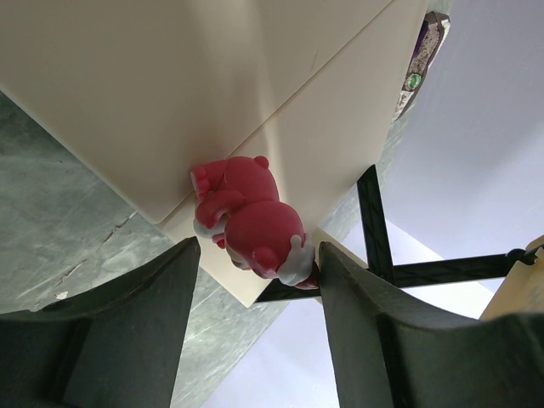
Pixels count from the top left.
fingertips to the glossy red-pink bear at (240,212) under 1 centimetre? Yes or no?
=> No.
